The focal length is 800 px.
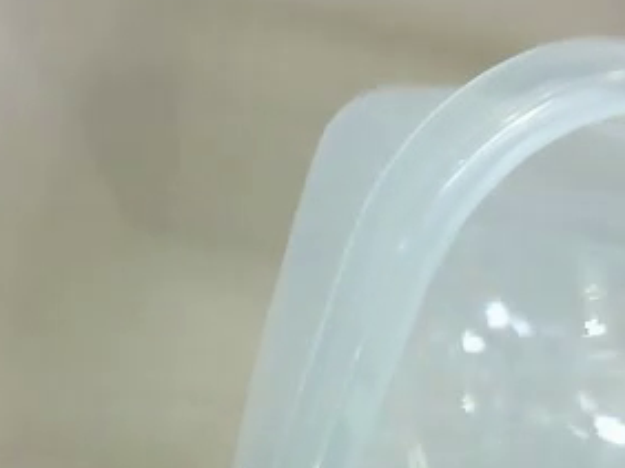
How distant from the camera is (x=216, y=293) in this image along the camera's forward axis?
32.4 centimetres

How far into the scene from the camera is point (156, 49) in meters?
0.29

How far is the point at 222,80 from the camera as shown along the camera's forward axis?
11.79 inches

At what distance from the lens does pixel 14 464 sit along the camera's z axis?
0.32 meters

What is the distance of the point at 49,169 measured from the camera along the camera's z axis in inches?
11.46

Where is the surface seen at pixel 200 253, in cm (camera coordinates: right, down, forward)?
(-4.4, 0.8, 31.8)

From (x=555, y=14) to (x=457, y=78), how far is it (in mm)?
55

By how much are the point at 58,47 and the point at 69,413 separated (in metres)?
0.15

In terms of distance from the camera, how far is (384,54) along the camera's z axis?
1.030 feet

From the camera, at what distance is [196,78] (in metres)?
0.30

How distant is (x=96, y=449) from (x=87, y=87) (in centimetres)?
15.5

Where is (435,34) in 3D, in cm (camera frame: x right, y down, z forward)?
(5.0, -8.1, 31.7)

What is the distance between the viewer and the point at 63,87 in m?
0.28

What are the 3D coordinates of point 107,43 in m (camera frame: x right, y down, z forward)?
(-0.073, -0.071, 0.284)

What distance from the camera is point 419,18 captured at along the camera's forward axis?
0.31m

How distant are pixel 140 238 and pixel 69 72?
0.07m
